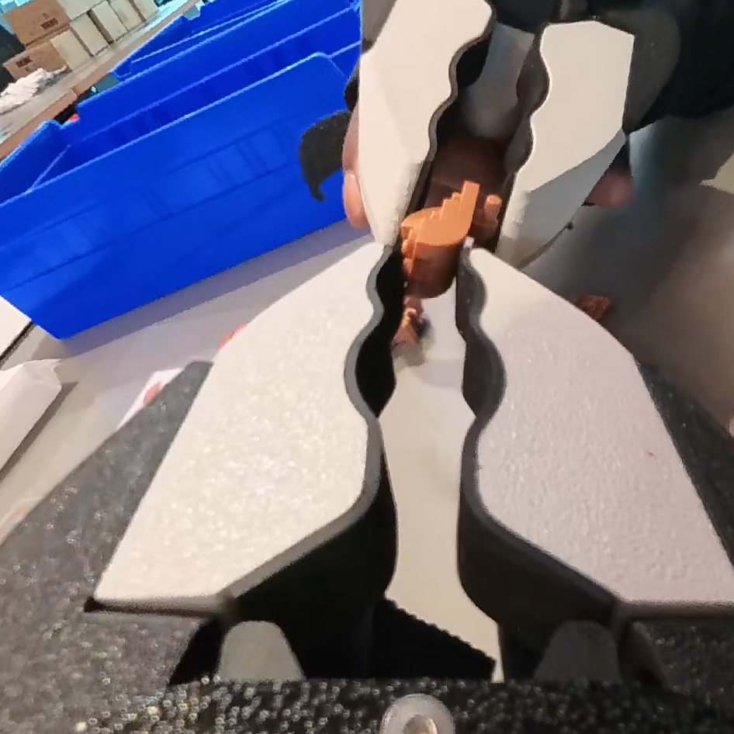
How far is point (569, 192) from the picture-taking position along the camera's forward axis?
0.14 metres

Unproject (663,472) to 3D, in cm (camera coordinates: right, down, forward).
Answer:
(3.7, 1.2, 7.4)

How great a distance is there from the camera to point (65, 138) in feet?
1.83

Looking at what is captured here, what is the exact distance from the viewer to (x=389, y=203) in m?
0.14

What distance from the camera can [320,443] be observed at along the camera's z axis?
82 millimetres

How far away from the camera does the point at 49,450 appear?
37.2 centimetres

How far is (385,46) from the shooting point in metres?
0.15

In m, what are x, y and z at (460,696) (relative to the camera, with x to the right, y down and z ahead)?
(0.008, 0.027, 0.054)

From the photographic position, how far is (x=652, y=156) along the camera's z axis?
0.30m

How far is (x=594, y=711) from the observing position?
0.05 m

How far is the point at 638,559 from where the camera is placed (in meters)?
0.07
